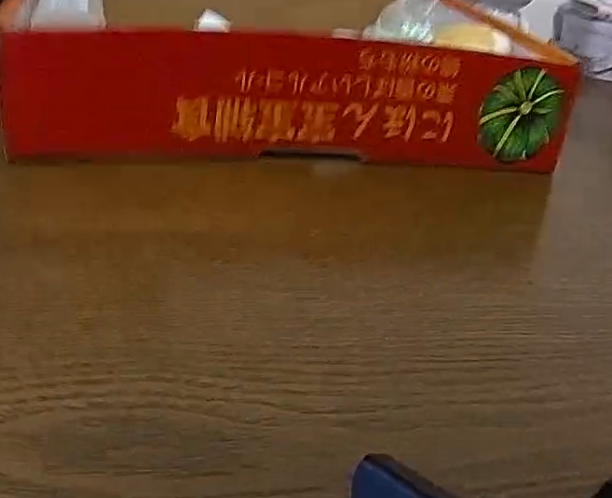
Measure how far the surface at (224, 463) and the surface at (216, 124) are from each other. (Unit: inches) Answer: 8 in
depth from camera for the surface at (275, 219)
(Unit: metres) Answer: 0.31 m
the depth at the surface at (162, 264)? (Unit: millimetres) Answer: 266 mm
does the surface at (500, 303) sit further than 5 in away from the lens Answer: yes
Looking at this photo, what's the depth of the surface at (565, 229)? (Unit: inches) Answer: 14 in
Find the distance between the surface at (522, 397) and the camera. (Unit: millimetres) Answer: 229 mm
